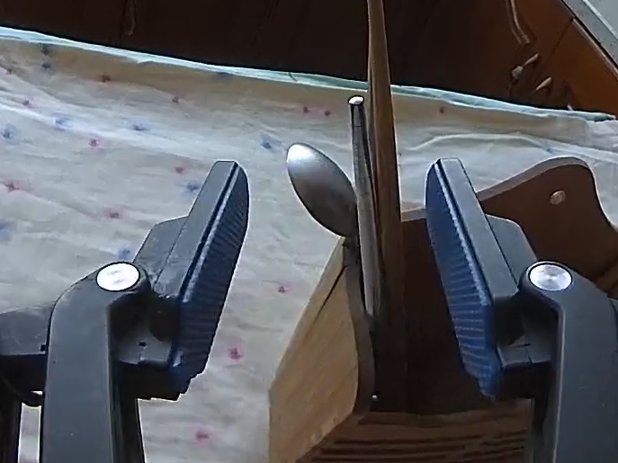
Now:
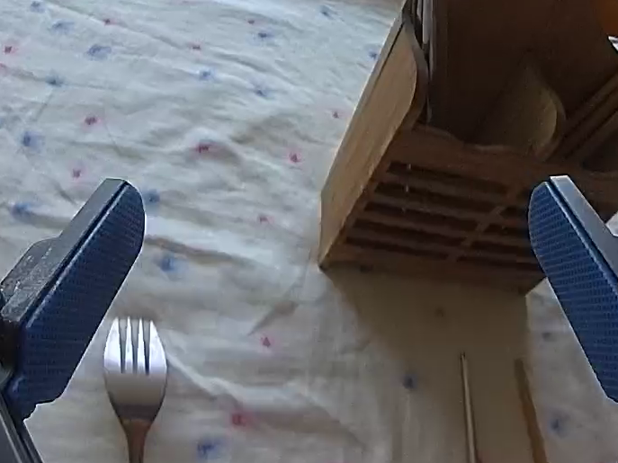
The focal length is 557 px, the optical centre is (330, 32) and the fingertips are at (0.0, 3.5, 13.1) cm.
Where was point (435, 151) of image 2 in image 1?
[389, 429]
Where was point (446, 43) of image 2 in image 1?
[401, 275]
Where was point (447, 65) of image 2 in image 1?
[403, 297]
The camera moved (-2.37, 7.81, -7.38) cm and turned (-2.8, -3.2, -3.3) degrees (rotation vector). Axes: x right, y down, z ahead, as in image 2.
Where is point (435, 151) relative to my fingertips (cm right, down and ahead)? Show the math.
Same point in image 1: (389, 429)
Lens distortion: too large to triangulate
Depth by eye ≈ 23.1 cm
Right of the camera ≈ 4.5 cm
Down from the camera ≈ 5.1 cm
Offset = (right, down, depth) - fingertips = (4.5, 5.1, 23.1) - (0.0, 3.5, 13.1) = (4.5, 1.6, 10.0) cm
Between the fingers? no
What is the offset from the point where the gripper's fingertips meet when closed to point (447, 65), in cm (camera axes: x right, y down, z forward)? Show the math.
Same point in image 1: (403, 297)
Lens distortion: too large to triangulate
Depth by eye ≈ 27.4 cm
Right of the camera = (x - centre x) * depth / focal length = (447 - 330) * 27.4 / 557 = 5.8 cm
Down from the camera = (y - centre y) * depth / focal length = (65 - 32) * 27.4 / 557 = 1.6 cm
Offset = (right, down, depth) - fingertips = (5.8, 1.6, 27.4) - (0.0, 3.5, 13.1) = (5.8, -1.9, 14.3) cm
Between the fingers? no
